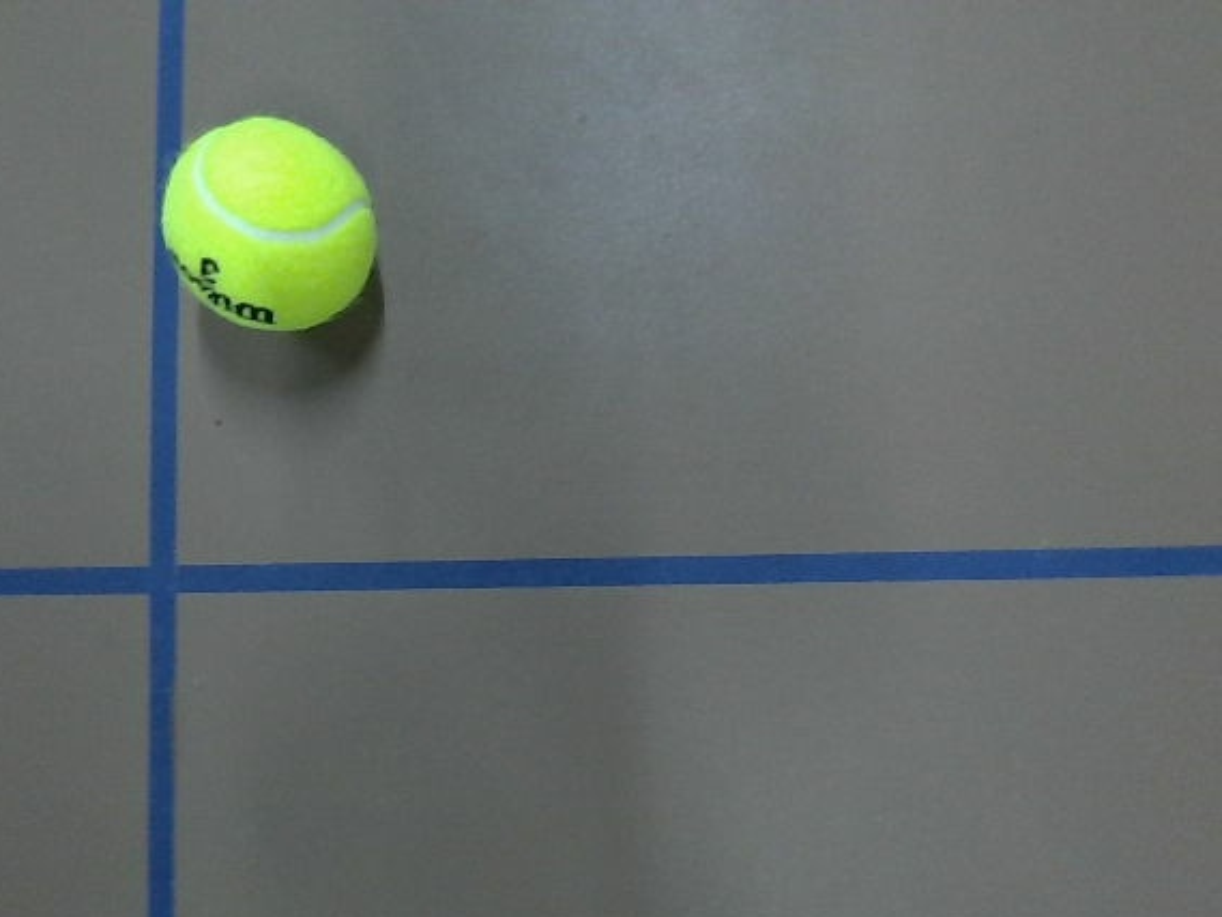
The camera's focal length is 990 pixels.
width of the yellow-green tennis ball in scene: 6.4 cm
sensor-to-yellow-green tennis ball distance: 30.5 cm
